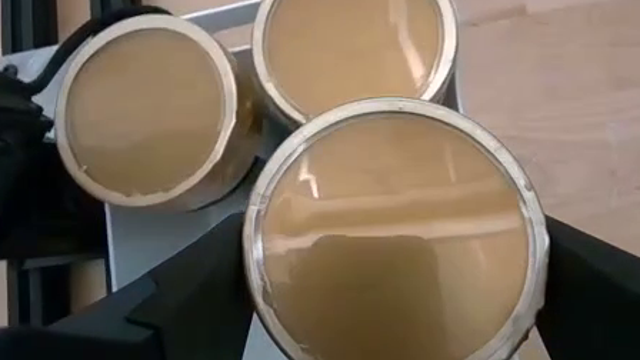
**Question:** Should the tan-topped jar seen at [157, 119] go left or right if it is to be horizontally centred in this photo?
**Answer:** right

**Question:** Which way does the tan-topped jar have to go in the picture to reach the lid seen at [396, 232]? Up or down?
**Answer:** down

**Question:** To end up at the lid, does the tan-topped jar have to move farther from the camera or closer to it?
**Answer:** closer

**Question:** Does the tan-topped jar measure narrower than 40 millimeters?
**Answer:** No.

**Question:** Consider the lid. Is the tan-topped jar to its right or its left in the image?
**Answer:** left

